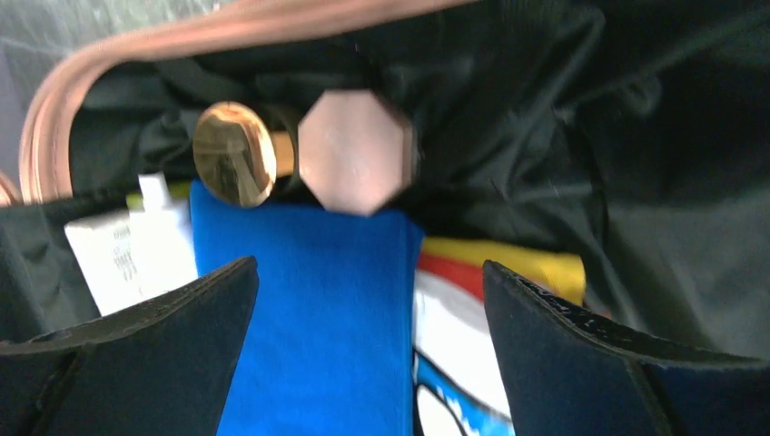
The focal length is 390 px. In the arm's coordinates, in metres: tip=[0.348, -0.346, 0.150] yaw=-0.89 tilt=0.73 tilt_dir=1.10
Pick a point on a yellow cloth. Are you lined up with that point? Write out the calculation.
Yellow cloth: at (554, 270)
Spot straight below the gripper: (399, 240)
Offset right in the image ≈ 0.073 m
Offset up in the image ≈ -0.020 m
Image right, in the arm's axes = (cos(yaw), sin(yaw)) = (cos(-0.89), sin(-0.89)) = (0.629, -0.777)
Image up, in the arm's axes = (-sin(yaw), cos(yaw)) = (0.777, 0.629)
Move = offset right × image right + offset up × image up = 0.073 × (0.629, -0.777) + (-0.020) × (0.777, 0.629) = (0.030, -0.069) m
Target = tip + move = (0.348, -0.346) + (0.030, -0.069) = (0.378, -0.415) m
Length of the move = √(0.030² + (-0.069)²) = 0.075 m
Lined up (within 0.02 m)? 0.075 ≥ 0.02, so no
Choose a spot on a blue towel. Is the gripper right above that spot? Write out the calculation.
Blue towel: at (321, 379)
Spot straight below the gripper: (399, 240)
Offset right in the image ≈ -0.038 m
Offset up in the image ≈ -0.077 m
Image right, in the arm's axes = (cos(yaw), sin(yaw)) = (cos(-0.89), sin(-0.89)) = (0.629, -0.777)
Image up, in the arm's axes = (-sin(yaw), cos(yaw)) = (0.777, 0.629)
Move = offset right × image right + offset up × image up = -0.038 × (0.629, -0.777) + (-0.077) × (0.777, 0.629) = (-0.084, -0.019) m
Target = tip + move = (0.348, -0.346) + (-0.084, -0.019) = (0.264, -0.365) m
Length of the move = √((-0.084)² + (-0.019)²) = 0.086 m
Lined up (within 0.02 m)? 0.086 ≥ 0.02, so no
